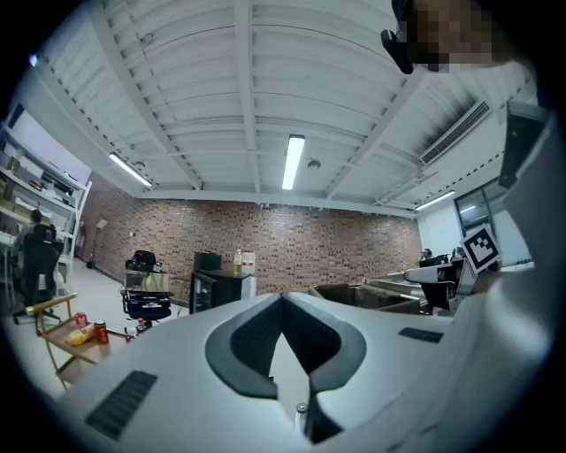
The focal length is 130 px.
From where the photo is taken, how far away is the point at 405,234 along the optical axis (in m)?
3.755

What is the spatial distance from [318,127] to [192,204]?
4.270 metres

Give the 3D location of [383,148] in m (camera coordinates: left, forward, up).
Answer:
(-1.995, 2.178, 1.588)

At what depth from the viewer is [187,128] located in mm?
1821

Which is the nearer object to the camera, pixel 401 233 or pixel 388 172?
pixel 388 172

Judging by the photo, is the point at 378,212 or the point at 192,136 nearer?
the point at 192,136

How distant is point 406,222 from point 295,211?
409.5 cm

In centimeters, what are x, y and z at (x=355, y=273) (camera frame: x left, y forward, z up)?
(-192.7, 336.2, -138.5)

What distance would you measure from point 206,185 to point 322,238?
12.855ft

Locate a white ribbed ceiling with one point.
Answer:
(221, 89)

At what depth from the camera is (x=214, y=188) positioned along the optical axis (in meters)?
3.889

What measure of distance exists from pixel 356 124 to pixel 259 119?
165.6cm

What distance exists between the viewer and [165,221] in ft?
12.124

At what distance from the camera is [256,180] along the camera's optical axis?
3327mm

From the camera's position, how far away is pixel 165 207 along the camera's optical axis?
3825 millimetres

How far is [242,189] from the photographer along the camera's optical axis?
3942 millimetres

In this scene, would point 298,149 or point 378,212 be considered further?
point 378,212

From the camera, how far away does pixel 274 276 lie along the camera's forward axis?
3.303 m

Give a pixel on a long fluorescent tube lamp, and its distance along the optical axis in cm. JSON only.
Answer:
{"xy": [294, 161], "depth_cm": 211.5}
